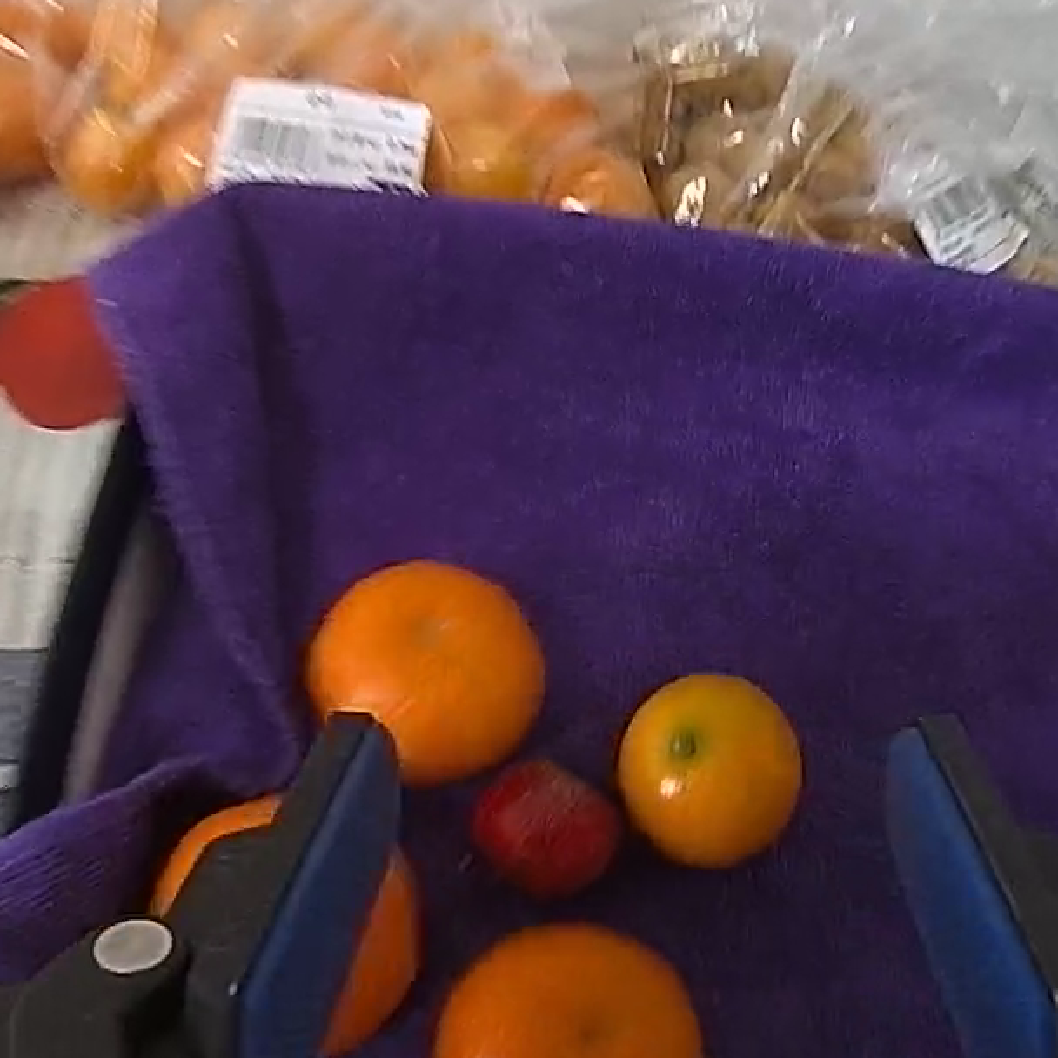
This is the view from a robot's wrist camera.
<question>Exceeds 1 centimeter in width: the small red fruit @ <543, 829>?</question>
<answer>Yep</answer>
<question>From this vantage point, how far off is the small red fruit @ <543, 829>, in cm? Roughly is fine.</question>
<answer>Estimated at 17 centimeters.</answer>
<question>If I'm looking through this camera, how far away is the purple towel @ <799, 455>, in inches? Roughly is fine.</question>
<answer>That's 10 inches.</answer>
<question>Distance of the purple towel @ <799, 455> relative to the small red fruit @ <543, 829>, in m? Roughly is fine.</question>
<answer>Roughly 0.12 meters.</answer>
